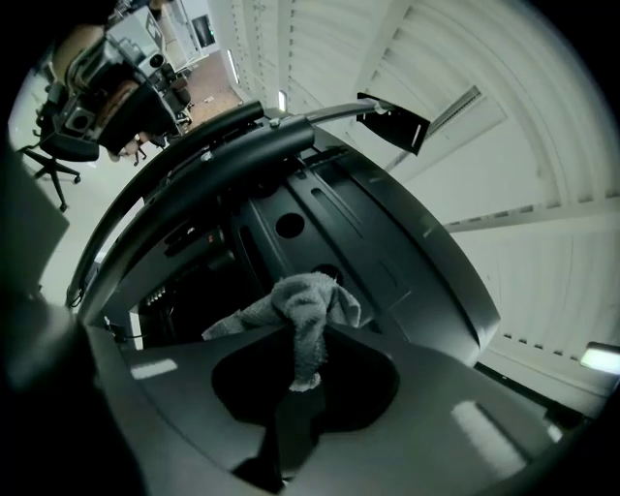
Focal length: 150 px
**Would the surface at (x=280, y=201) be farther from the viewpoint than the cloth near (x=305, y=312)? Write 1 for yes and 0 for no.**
1

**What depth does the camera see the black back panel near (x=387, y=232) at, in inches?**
Approximately 8.9 inches.

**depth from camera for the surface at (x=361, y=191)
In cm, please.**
Approximately 26.8 centimeters.

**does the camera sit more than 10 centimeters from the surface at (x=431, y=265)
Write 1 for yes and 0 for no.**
1

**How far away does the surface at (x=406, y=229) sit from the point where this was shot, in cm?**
Approximately 22.7 centimeters.

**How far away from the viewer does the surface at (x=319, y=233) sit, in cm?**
Approximately 14.0 centimeters.

